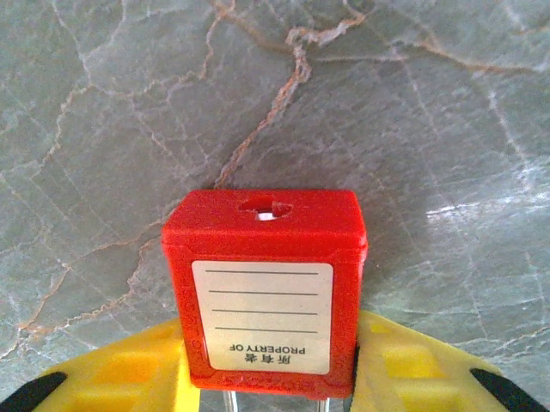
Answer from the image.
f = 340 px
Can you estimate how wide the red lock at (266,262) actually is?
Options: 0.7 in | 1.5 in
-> 1.5 in
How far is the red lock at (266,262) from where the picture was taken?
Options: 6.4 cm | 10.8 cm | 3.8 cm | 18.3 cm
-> 6.4 cm
